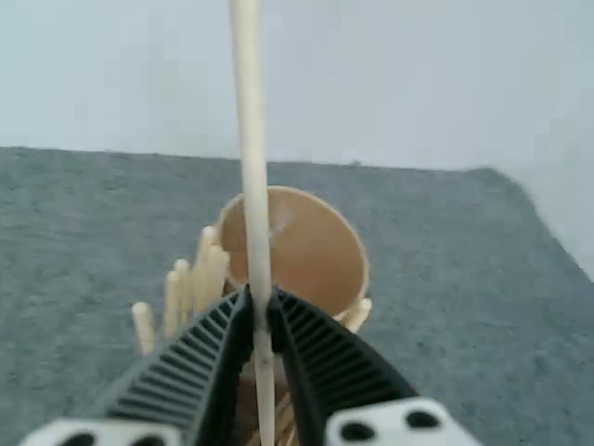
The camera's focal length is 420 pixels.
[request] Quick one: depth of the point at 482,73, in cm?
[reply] 44.8 cm
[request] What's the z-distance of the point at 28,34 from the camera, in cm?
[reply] 33.8 cm
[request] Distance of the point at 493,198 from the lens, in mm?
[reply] 515 mm
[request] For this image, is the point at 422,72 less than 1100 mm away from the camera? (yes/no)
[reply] Yes
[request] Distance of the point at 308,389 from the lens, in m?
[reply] 0.088 m
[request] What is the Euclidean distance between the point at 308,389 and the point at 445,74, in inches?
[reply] 16.9 in
